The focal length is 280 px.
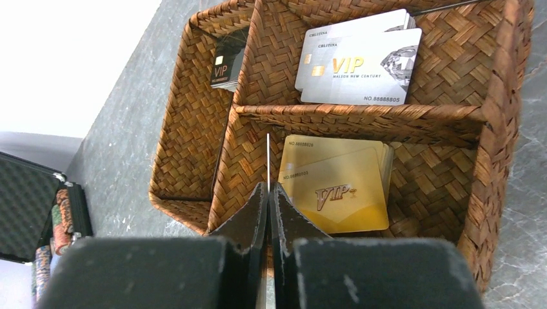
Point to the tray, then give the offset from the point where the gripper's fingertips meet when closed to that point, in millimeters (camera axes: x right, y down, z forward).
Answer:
(361, 114), offset (45, -37, -12)

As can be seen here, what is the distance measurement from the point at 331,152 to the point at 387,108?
0.08 m

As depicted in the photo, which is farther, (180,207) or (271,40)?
(180,207)

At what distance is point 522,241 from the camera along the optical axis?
144mm

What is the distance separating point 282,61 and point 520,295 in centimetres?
20.7

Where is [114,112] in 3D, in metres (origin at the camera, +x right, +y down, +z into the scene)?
(-0.354, -0.097, 0.621)

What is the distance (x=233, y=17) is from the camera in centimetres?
24.6

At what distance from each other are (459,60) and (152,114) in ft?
1.47

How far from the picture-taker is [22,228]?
2.300 feet

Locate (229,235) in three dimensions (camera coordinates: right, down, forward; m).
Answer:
(-0.012, 0.023, 0.078)

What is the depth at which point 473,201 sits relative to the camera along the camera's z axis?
0.320 feet

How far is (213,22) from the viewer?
264 mm

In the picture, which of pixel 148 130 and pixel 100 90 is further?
pixel 100 90

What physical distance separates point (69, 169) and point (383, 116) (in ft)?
3.08

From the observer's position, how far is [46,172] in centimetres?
66.0

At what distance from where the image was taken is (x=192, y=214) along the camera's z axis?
0.838 feet

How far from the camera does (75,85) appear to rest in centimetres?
62.7

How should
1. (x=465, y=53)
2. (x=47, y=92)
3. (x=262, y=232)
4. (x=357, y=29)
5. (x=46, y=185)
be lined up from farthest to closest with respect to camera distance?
(x=46, y=185), (x=47, y=92), (x=357, y=29), (x=465, y=53), (x=262, y=232)
